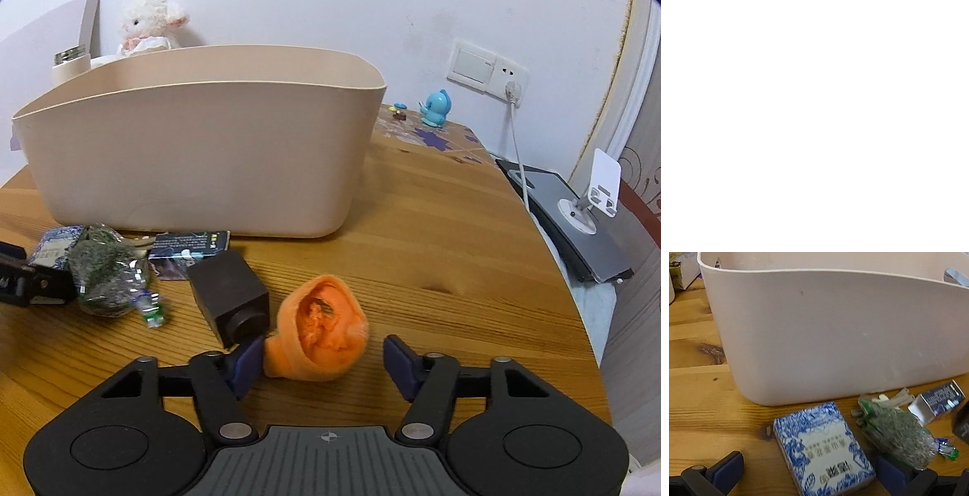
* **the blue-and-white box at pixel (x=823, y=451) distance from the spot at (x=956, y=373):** 6.9 in
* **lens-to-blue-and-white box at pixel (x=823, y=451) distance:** 5.6 in
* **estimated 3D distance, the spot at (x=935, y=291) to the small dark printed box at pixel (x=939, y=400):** 4.1 in
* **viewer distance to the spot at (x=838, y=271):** 3.8 in
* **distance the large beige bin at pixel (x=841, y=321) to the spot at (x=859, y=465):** 3.5 in
